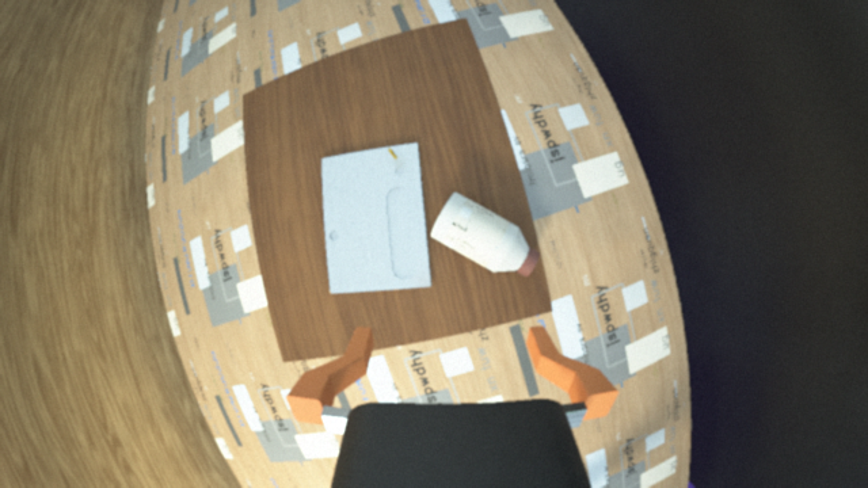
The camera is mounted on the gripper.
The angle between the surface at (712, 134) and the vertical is 0°.
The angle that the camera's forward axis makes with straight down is 6°.
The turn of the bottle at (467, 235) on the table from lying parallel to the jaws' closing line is 29°.
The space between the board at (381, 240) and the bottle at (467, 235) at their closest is 1 centimetre.
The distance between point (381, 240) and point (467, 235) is 11 centimetres.
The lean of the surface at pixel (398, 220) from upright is 90°.
